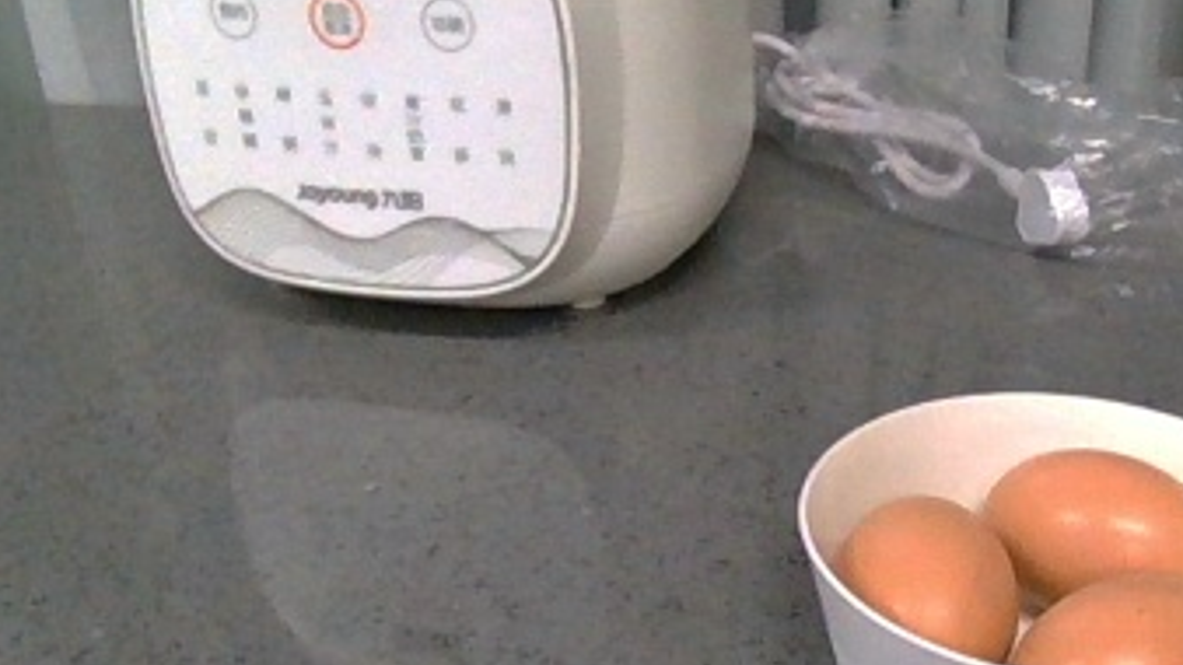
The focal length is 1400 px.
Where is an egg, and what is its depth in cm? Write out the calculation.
Position in the image: (918, 558)
Edges: (855, 528), (1018, 609)
Apparent size = √((1018 - 855)² + (609 - 528)²) = 182 px
True size ≈ 4.0 cm
Distance from the camera = focal length × true size / apparent size = 1400 × 4.0 / 182 = 30.8 cm
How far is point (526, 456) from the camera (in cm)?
42.4
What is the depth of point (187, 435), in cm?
43.4
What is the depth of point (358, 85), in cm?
43.7
